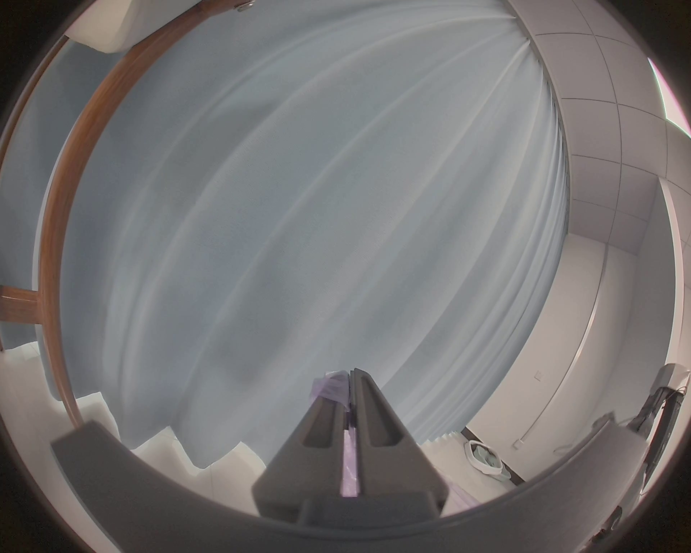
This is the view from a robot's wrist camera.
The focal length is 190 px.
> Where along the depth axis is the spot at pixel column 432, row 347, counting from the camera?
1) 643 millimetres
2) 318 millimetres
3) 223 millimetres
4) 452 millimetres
4) 452 millimetres
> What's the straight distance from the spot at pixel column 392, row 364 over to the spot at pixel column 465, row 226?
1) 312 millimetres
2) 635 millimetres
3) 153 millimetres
1) 312 millimetres
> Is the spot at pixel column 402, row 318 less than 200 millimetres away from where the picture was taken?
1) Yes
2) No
2) No
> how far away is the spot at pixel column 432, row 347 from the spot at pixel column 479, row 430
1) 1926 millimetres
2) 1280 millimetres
1) 1926 millimetres
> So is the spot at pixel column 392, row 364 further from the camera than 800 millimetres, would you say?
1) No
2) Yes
1) No
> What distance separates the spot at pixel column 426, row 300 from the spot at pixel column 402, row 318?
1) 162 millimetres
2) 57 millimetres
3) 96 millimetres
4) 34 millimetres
2) 57 millimetres
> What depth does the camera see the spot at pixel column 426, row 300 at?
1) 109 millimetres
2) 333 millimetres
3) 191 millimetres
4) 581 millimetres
2) 333 millimetres
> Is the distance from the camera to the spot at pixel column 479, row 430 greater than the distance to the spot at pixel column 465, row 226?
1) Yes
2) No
1) Yes
